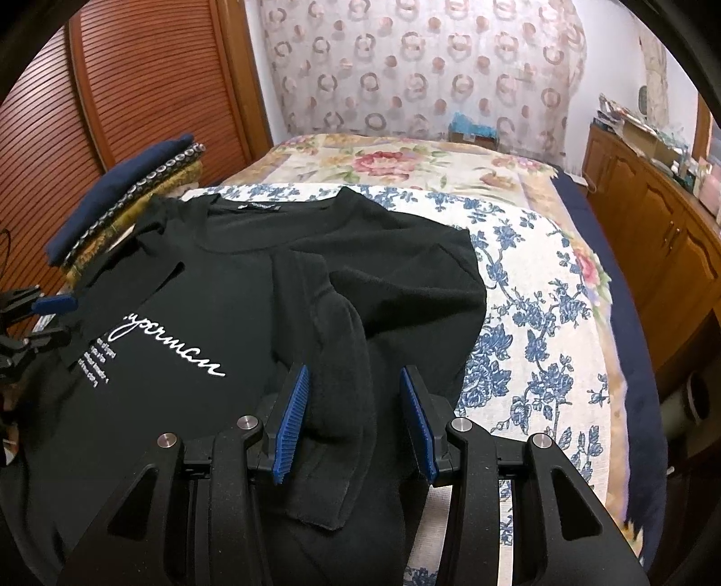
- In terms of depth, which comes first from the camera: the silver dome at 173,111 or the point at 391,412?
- No silver dome in this image
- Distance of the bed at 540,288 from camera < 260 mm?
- Yes
